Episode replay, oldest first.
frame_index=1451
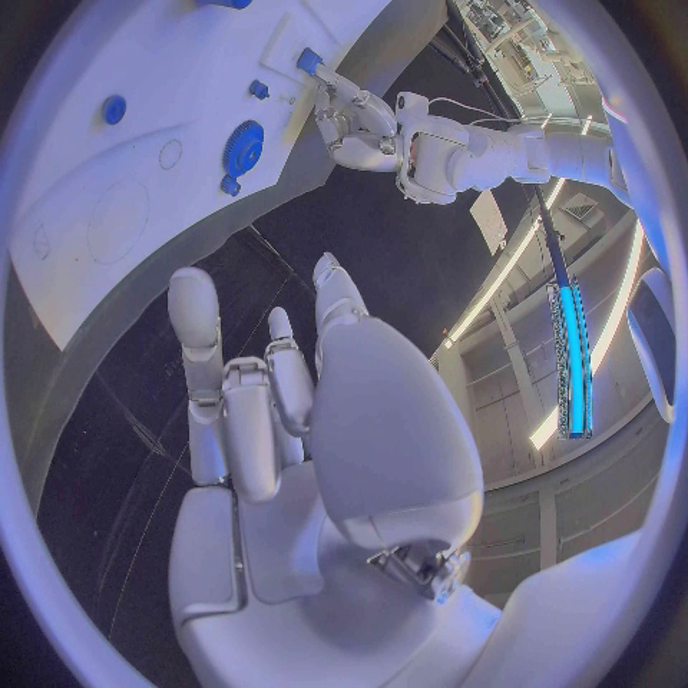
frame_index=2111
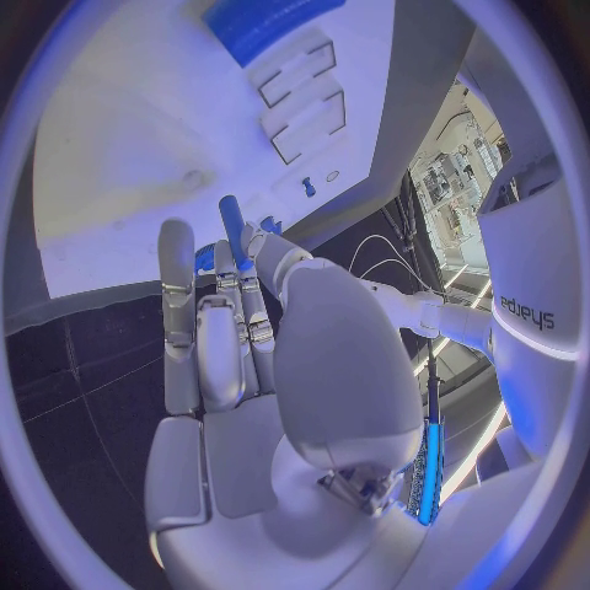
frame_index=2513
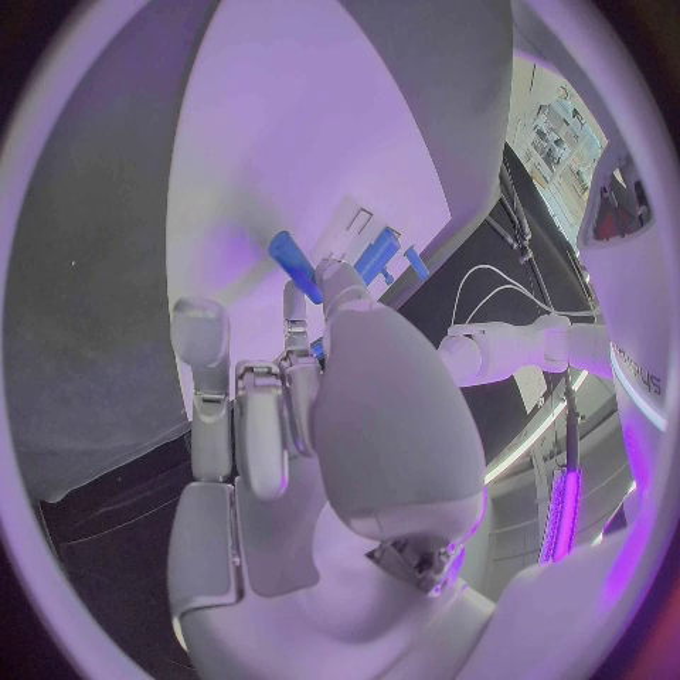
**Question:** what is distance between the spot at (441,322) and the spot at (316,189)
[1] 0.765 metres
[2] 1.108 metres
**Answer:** [1]

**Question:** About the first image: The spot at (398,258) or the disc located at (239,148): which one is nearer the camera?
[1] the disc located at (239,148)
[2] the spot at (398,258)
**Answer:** [1]

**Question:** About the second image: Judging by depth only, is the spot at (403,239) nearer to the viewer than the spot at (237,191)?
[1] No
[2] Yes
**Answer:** [1]

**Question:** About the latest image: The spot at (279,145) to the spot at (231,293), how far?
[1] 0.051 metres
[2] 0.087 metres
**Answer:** [2]

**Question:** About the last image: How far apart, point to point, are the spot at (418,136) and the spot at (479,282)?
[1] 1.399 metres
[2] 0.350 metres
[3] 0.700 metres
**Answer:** [3]

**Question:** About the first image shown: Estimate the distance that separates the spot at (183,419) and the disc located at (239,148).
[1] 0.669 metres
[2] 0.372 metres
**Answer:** [1]

